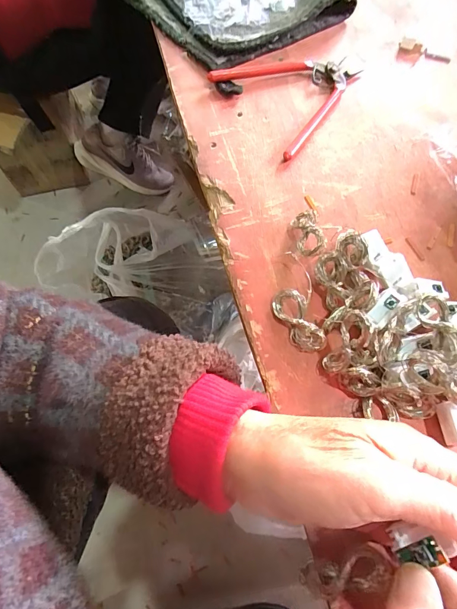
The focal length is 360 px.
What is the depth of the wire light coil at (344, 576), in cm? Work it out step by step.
Opposite edges: (305, 587), (392, 559)
Actual size across the view ≈ 4.8 cm
Size in pixels = √((392 − 305)² + (587 − 559)²) = 91 px
Depth = focal length × actual size / size in pixels = 360 × 4.8 / 91 = 19.0 cm
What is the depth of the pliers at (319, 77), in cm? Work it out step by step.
Opposite edges: (208, 73), (362, 72)
Actual size across the view ≈ 14.8 cm
Size in pixels = √((362 − 208)² + (73 − 72)²) = 154 px
Depth = focal length × actual size / size in pixels = 360 × 14.8 / 154 = 34.6 cm
